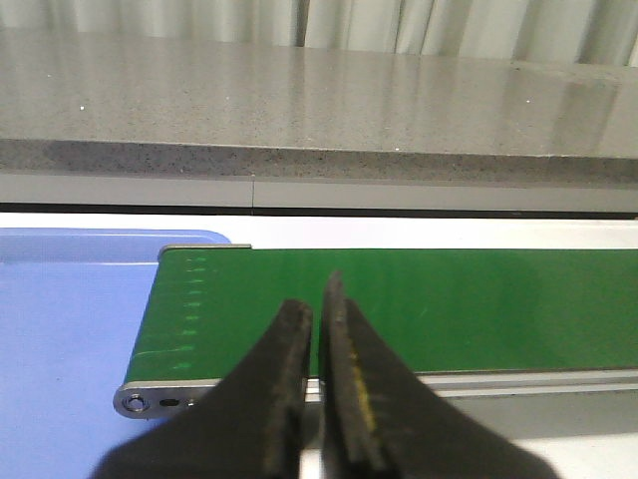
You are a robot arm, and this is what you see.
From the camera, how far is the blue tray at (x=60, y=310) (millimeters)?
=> approx. 440 millimeters
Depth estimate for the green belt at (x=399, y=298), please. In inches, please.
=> approx. 15.3 inches
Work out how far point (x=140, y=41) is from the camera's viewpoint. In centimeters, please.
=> approx. 104.0 centimeters
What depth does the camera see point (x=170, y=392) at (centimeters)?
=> approx. 30.0 centimeters
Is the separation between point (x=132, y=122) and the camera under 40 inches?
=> yes
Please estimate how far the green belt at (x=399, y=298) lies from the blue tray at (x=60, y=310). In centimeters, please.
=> approx. 30.0 centimeters
